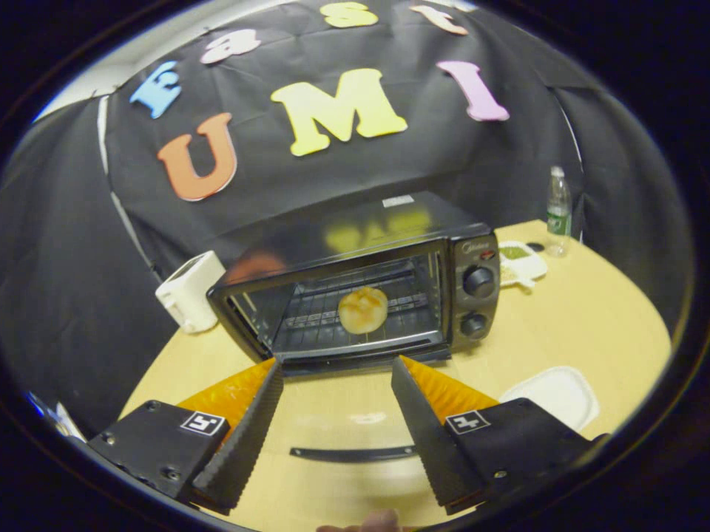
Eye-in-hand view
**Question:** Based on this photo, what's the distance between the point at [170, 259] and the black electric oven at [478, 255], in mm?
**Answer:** 883 mm

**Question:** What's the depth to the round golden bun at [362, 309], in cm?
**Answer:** 33.4 cm

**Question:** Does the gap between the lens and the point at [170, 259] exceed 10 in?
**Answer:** yep

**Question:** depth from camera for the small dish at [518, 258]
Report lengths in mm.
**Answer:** 424 mm

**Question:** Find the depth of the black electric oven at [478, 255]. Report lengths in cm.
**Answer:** 21.9 cm

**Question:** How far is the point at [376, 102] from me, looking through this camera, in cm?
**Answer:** 55.3 cm

